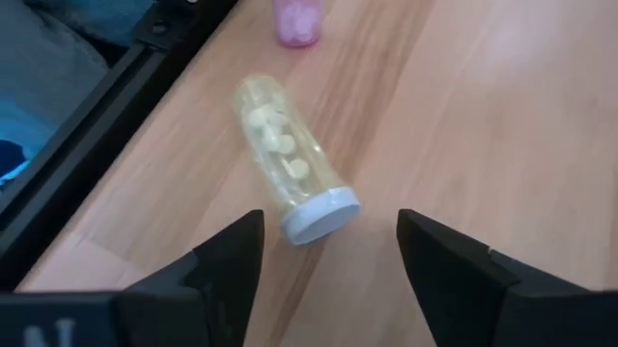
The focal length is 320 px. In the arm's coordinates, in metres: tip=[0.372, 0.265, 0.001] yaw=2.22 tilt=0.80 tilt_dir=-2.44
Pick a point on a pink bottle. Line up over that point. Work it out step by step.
Pink bottle: pixel (303, 29)
Going straight down, the gripper lands at: (338, 227)
Offset right in the image ≈ -0.012 m
Offset up in the image ≈ 0.090 m
Image right, in the arm's axes = (cos(yaw), sin(yaw)) = (cos(2.22), sin(2.22)) = (-0.605, 0.797)
Image up, in the arm's axes = (-sin(yaw), cos(yaw)) = (-0.797, -0.605)
Move = offset right · image right + offset up · image up = -0.012 · (-0.605, 0.797) + 0.090 · (-0.797, -0.605) = (-0.064, -0.064) m
Goal = tip + move = (0.372, 0.265) + (-0.064, -0.064) = (0.308, 0.201) m
Length of the move = √((-0.064)² + (-0.064)²) = 0.091 m
Lined up before moving (within 0.02 m)? 0.091 ≥ 0.02, so no
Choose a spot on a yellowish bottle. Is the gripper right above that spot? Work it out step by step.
Yellowish bottle: pixel (319, 201)
Going straight down, the gripper lands at: (338, 227)
Offset right in the image ≈ -0.006 m
Offset up in the image ≈ 0.005 m
Image right, in the arm's axes = (cos(yaw), sin(yaw)) = (cos(2.22), sin(2.22)) = (-0.605, 0.797)
Image up, in the arm's axes = (-sin(yaw), cos(yaw)) = (-0.797, -0.605)
Move = offset right · image right + offset up · image up = -0.006 · (-0.605, 0.797) + 0.005 · (-0.797, -0.605) = (0.000, -0.008) m
Goal = tip + move = (0.372, 0.265) + (0.000, -0.008) = (0.372, 0.257) m
Length of the move = √(0.000² + (-0.008)²) = 0.008 m
Lined up (within 0.02 m)? 0.008 < 0.02, so yes
